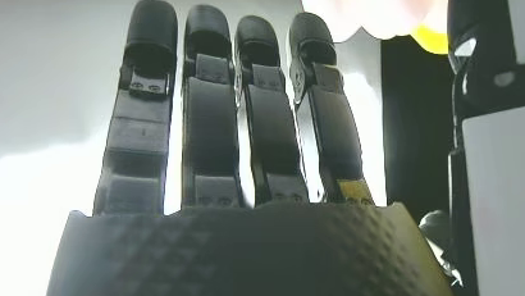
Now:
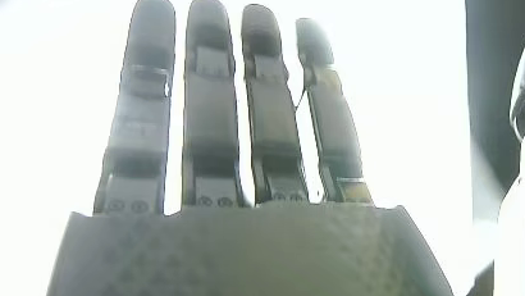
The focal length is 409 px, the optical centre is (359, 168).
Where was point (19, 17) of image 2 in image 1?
[14, 161]
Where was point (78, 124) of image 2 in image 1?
[37, 258]
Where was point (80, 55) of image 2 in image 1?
[57, 197]
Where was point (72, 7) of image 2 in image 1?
[62, 157]
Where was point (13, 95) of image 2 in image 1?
out of view
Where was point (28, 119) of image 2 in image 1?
out of view
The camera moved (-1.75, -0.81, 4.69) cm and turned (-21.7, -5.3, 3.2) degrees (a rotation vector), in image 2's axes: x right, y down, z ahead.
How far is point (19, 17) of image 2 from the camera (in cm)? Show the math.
Match in image 1: (14, 161)
Lens distortion: too large to triangulate
Depth ≈ 24.1 cm
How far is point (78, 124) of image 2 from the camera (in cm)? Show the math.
Match in image 1: (37, 258)
Lens distortion: too large to triangulate
Depth ≈ 28.0 cm
